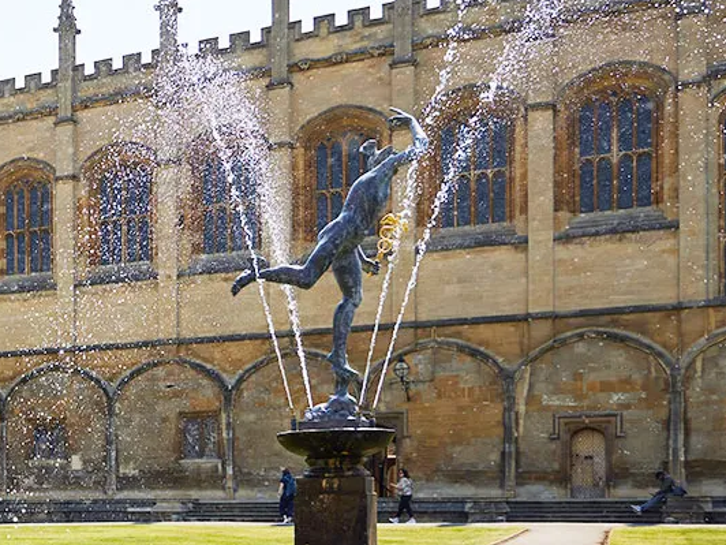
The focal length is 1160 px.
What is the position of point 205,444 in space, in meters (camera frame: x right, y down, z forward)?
(-4.14, 4.51, 30.45)

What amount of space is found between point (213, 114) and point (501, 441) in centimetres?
1187

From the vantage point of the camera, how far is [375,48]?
29.2m

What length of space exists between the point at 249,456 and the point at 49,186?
402 inches

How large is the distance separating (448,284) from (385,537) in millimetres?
10147

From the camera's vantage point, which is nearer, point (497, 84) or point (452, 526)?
point (452, 526)

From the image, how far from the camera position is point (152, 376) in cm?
3109

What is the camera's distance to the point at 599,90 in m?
27.1

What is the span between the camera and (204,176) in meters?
31.3

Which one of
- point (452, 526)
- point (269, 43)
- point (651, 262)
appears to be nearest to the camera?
point (452, 526)

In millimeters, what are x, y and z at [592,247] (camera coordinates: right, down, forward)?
(5213, -556, 26402)

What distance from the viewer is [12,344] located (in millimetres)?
32913

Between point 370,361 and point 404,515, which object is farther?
point 370,361

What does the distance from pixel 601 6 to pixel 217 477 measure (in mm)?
15012

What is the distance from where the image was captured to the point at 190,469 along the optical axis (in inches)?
1196

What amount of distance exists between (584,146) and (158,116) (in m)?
11.8

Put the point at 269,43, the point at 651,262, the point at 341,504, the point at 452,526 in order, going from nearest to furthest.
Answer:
the point at 341,504, the point at 452,526, the point at 651,262, the point at 269,43

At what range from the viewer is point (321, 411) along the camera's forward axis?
9229 millimetres

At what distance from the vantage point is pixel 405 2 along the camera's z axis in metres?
28.7

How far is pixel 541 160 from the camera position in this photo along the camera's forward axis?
1064 inches

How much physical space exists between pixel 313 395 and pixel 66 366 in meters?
7.77

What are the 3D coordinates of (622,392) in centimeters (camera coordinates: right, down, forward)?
(577, 267, 2582)

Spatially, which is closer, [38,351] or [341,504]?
[341,504]
